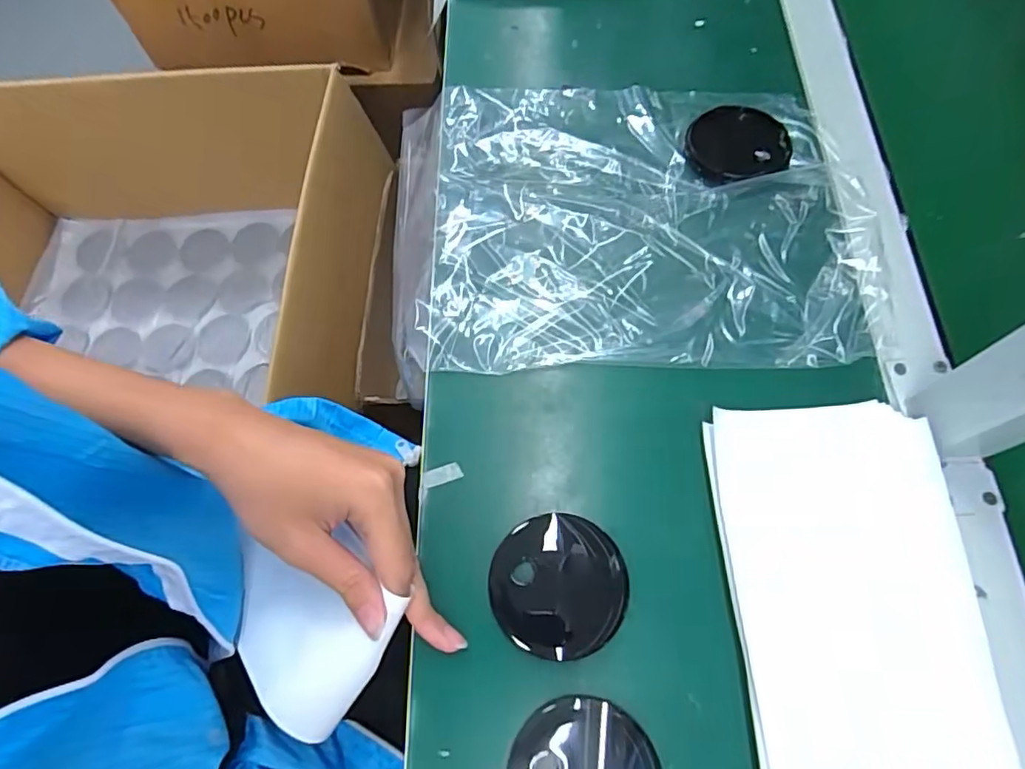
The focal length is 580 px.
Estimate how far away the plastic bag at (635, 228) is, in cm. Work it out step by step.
Endpoints: (432, 266), (864, 266)
True size ≈ 31.7 cm
Size in the image = 864 - 432 = 432 px
Depth = focal length · true size / size in the image = 580 · 31.7 / 432 = 42.6 cm
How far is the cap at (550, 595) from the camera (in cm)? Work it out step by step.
Endpoints: (555, 512), (555, 661)
True size ≈ 8.6 cm
Size in the image = 661 - 512 = 149 px
Depth = focal length · true size / size in the image = 580 · 8.6 / 149 = 33.5 cm
